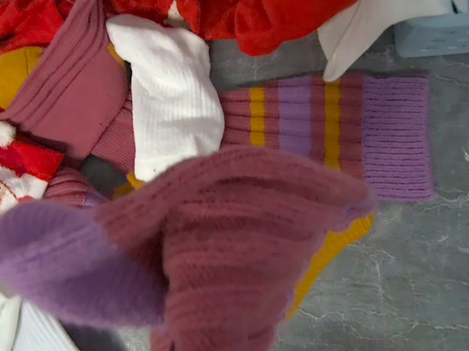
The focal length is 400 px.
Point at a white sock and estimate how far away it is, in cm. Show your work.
Position in the image: (178, 114)
Opposite edges: (132, 98), (211, 83)
Size in pixels = √((211 - 132)² + (98 - 83)²) = 80 px
Real size ≈ 5.7 cm
Depth = focal length × real size / size in pixels = 400 × 5.7 / 80 = 28.5 cm
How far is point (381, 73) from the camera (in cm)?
26.8
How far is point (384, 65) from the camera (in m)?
0.27
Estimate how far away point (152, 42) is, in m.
0.27
